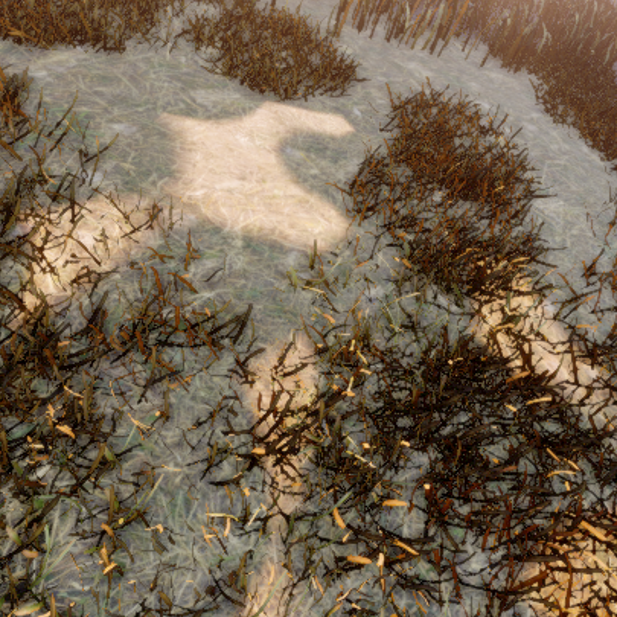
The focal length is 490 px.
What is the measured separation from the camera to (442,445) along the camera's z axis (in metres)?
3.99

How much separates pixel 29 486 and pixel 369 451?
2040mm

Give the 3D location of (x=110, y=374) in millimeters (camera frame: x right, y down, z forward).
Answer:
(-1395, 438, 3687)

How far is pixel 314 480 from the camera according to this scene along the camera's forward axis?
141 inches

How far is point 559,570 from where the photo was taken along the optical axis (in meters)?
3.48

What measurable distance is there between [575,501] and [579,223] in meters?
4.31

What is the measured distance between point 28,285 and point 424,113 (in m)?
6.14

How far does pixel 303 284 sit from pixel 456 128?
4.43m

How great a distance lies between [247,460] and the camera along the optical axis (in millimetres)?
3492

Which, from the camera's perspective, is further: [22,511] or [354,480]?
[354,480]

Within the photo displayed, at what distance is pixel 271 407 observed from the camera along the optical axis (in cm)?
343

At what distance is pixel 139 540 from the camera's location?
314 centimetres

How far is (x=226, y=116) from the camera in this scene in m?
5.99

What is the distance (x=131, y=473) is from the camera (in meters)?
3.34

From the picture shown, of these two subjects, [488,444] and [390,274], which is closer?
[488,444]

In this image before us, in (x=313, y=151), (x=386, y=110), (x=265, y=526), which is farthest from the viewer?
(x=386, y=110)

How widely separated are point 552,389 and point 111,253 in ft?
13.2

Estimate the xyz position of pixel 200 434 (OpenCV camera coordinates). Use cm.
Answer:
(-73, 84, 358)

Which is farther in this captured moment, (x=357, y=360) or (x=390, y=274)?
(x=390, y=274)

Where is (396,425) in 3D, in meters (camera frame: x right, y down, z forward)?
(0.69, 0.88, 3.85)

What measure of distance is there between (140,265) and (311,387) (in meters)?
1.80

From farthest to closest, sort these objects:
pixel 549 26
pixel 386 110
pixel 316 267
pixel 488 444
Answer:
pixel 549 26
pixel 386 110
pixel 316 267
pixel 488 444

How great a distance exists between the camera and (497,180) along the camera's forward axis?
257 inches
